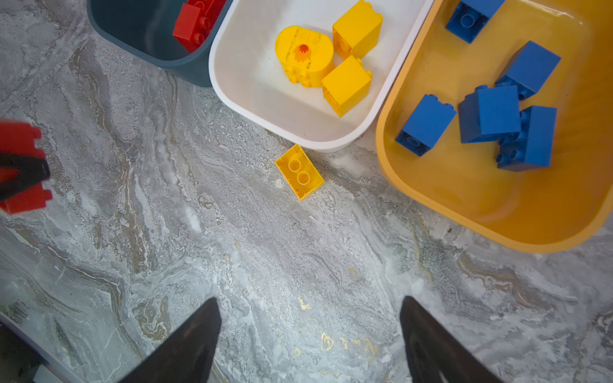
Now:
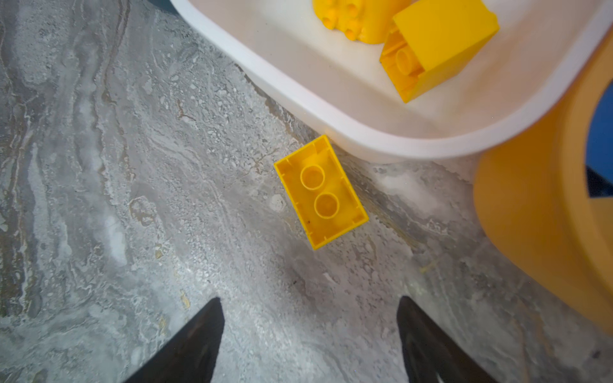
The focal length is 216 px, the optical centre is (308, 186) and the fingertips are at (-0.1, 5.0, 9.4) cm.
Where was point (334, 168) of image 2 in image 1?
[305, 159]
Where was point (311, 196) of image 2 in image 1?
[295, 175]
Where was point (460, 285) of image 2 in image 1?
[380, 209]
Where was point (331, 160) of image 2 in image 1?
[303, 155]
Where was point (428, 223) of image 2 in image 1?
[360, 180]
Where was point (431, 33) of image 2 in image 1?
[339, 87]
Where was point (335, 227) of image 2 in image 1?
[309, 188]
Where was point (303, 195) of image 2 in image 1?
[291, 175]
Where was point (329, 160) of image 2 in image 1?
[302, 155]
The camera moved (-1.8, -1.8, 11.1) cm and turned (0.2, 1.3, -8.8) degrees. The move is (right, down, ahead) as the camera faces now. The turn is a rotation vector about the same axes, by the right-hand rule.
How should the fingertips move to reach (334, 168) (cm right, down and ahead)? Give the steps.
Same point in image 1: (305, 159)
Lens distortion: small
Without the rotation = (305, 159) rotated by (-0.2, -1.3, 8.8) degrees = (304, 159)
Shift in x = 304 − 334 = -30 px
Pixels from centre = 304 − 308 = -4 px
Depth = (focal length × move right − pixels from centre × move ahead) ÷ shift = (216 × (-1.8) − (-4) × 11.1) ÷ (-30) = (-388.8 − (-44.4)) ÷ (-30) = -344.4 ÷ (-30) = 11.5 cm
Right of the camera = (x − centre x) × depth ÷ focal length = (334 − 308) × 11.5 ÷ 216 = 1.4 cm
Down from the camera = (y − centre y) × depth ÷ focal length = (168 − 186) × 11.5 ÷ 216 = -1.0 cm
From the fingertips = (right, down, depth) − fingertips = (1.4, -1.0, 11.5) − (-0.1, 5.0, 9.4) = (1.5, -6.0, 2.1) cm
If I closed now, would that point be between the fingertips? no
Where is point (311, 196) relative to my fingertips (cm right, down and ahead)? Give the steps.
Same point in image 1: (295, 175)
Lens distortion: small
Without the rotation = (295, 175) rotated by (-0.2, -1.3, 8.8) degrees = (292, 173)
Shift in y = 173 − 196 = -23 px
Pixels from centre = 173 − 186 = -13 px
Depth = (focal length × move down − pixels from centre × move ahead) ÷ shift = (216 × (-1.8) − (-13) × 11.1) ÷ (-23) = (-388.8 − (-144.3)) ÷ (-23) = -244.5 ÷ (-23) = 10.6 cm
Right of the camera = (x − centre x) × depth ÷ focal length = (311 − 308) × 10.6 ÷ 216 = 0.1 cm
Down from the camera = (y − centre y) × depth ÷ focal length = (196 − 186) × 10.6 ÷ 216 = 0.5 cm
From the fingertips = (right, down, depth) − fingertips = (0.1, 0.5, 10.6) − (-0.1, 5.0, 9.4) = (0.2, -4.5, 1.2) cm
If I closed now, would that point be between the fingertips? no
